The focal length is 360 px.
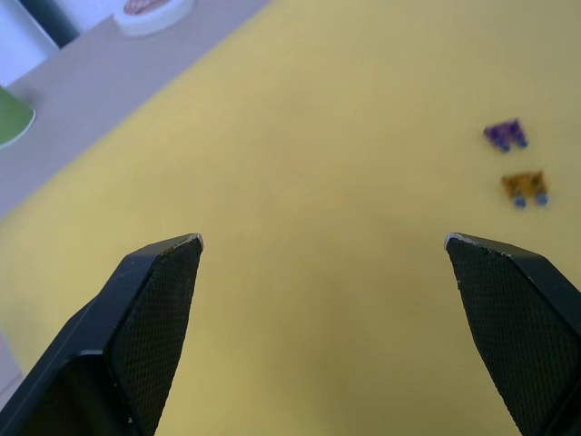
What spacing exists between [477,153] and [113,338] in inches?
7.53

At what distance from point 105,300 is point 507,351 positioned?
3.12 inches

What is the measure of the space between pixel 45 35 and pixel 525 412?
0.888 meters

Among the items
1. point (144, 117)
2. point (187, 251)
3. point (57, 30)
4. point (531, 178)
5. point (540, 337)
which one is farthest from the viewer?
point (57, 30)

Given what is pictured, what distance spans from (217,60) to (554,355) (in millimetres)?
330

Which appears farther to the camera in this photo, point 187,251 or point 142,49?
point 142,49

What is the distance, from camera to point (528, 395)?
6.7 cm

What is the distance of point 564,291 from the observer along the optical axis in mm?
64

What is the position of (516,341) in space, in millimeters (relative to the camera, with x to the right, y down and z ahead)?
(45, 25, 70)

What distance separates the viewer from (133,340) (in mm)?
61

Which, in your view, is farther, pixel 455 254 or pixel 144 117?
pixel 144 117

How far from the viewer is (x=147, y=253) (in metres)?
0.075

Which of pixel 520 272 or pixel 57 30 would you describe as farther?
pixel 57 30

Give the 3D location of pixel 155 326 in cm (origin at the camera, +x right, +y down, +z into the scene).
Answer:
(-2.6, 2.1, 6.8)

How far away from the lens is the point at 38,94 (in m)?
0.415

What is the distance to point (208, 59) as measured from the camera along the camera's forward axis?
12.98 inches

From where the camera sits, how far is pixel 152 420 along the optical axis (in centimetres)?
6.7

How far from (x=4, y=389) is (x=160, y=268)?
198 mm

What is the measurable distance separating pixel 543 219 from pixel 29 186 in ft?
1.211

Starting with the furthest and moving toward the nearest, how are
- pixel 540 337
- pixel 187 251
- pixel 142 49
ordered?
1. pixel 142 49
2. pixel 187 251
3. pixel 540 337

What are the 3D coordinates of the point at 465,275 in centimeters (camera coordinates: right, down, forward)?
(4.5, 1.6, 9.2)

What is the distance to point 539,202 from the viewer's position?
6.48 inches

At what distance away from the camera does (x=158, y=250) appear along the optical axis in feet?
0.253
